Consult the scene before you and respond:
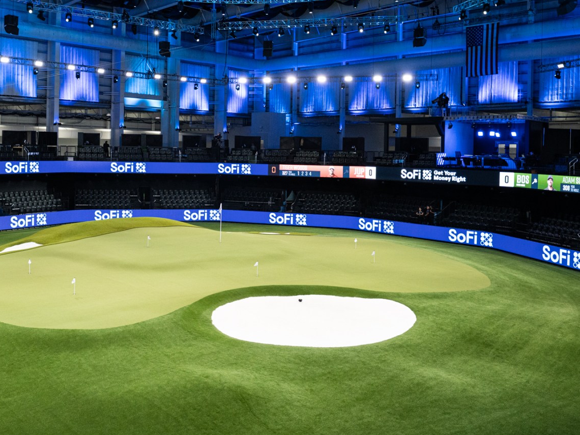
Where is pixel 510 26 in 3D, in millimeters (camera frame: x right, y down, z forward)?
(15792, -14104, 39859)

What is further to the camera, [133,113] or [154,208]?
[133,113]

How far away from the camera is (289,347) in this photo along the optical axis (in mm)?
16760

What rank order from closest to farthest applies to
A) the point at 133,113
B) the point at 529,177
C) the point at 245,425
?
the point at 245,425 → the point at 529,177 → the point at 133,113

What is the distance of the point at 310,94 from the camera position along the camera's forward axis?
180 feet

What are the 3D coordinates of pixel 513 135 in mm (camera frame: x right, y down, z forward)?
(15235, -5940, 38983)

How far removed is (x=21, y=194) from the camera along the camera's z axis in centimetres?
4061

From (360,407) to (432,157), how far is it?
3242cm

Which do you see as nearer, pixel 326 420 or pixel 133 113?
pixel 326 420

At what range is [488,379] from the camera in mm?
15204

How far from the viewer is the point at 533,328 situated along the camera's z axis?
19.7 metres

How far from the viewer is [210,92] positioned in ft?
180

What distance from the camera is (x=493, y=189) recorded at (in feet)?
131

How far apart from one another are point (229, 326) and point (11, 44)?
1397 inches

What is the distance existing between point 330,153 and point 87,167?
66.5ft

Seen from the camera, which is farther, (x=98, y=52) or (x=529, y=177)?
(x=98, y=52)

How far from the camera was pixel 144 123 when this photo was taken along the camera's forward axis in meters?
55.0

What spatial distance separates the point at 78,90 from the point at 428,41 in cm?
3024

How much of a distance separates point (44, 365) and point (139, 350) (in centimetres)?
267

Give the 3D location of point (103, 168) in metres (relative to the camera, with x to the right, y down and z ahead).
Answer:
(-15.03, -3.98, 40.83)

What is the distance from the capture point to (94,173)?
42.5 m

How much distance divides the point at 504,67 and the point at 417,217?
1490 centimetres

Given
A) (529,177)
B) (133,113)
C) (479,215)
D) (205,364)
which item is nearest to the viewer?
(205,364)
